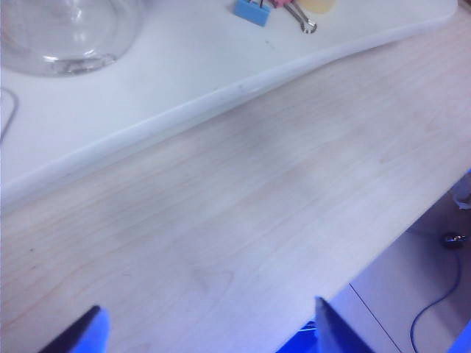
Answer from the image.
Measured at the fingertips, my distance to the blue clip is 23cm.
